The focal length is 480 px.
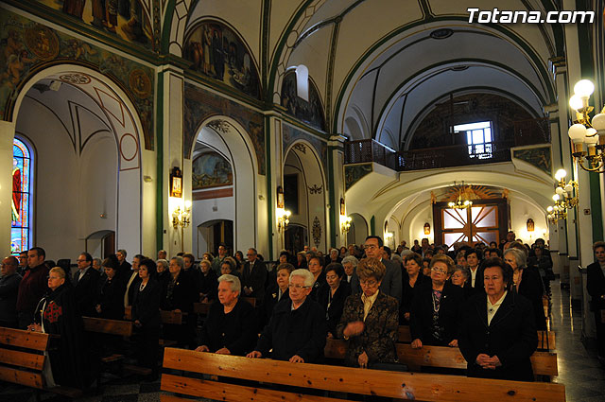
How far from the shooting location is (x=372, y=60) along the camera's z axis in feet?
60.5

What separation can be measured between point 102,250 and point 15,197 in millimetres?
3046

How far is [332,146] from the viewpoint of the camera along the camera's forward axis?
18.9 m

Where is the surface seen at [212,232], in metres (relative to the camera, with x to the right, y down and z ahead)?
(-3.95, 1.36, 21.05)

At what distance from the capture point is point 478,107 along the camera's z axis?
984 inches

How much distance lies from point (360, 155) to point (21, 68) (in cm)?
1321

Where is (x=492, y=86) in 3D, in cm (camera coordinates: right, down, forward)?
(958, -575, 2420)

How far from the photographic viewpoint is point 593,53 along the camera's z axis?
7.74 metres

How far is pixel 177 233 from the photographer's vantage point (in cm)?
1118

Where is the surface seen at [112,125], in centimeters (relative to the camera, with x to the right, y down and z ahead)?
(-434, -173, 1102)

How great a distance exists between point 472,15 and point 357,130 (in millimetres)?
7353

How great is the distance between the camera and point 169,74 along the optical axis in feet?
36.5

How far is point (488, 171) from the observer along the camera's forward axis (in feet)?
65.1

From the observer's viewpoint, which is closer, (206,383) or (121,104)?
(206,383)

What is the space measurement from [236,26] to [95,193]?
6581mm

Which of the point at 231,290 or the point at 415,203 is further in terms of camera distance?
the point at 415,203

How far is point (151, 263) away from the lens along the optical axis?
589 cm

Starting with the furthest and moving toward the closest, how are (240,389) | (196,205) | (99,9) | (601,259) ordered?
1. (196,205)
2. (99,9)
3. (601,259)
4. (240,389)

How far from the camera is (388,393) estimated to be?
303cm

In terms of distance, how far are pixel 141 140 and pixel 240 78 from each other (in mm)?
4362

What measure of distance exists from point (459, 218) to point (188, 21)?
2001cm

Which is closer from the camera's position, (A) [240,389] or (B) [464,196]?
(A) [240,389]

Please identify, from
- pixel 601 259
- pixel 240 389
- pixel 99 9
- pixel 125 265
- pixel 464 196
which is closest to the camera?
pixel 240 389
